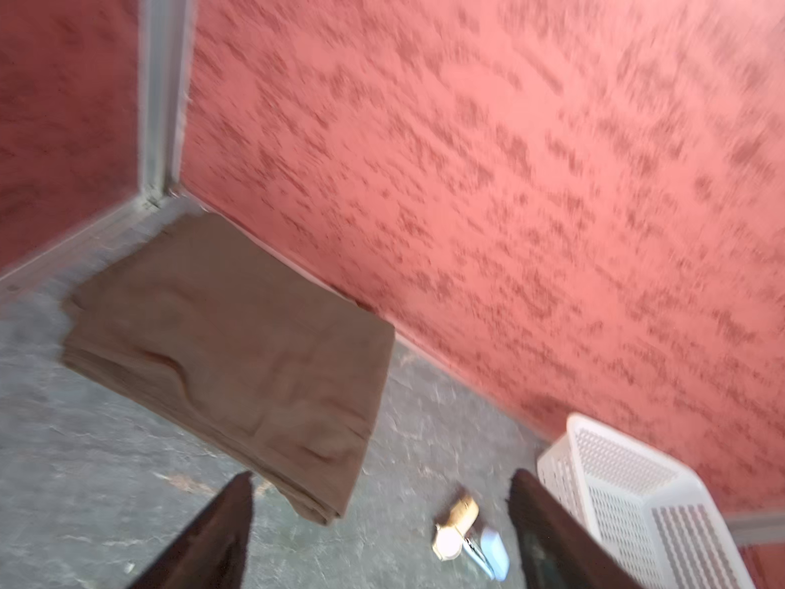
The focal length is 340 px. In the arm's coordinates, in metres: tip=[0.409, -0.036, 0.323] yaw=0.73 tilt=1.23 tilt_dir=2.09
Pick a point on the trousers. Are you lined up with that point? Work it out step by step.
Trousers: pixel (226, 337)
Where the gripper would land if it went straight down: (203, 573)
Offset right in the image ≈ -0.042 m, ignoring height (the point only appears right of the landing spot because of the viewpoint)
Offset up in the image ≈ 0.197 m
Image right, in the arm's axes = (cos(yaw), sin(yaw)) = (cos(0.73), sin(0.73)) = (0.745, 0.667)
Image up, in the arm's axes = (-sin(yaw), cos(yaw)) = (-0.667, 0.745)
Move = offset right × image right + offset up × image up = -0.042 × (0.745, 0.667) + 0.197 × (-0.667, 0.745) = (-0.163, 0.119) m
Goal = tip + move = (0.409, -0.036) + (-0.163, 0.119) = (0.246, 0.083) m
Length of the move = √((-0.163)² + 0.119²) = 0.202 m
Lined up (within 0.02 m)? 0.202 ≥ 0.02, so no
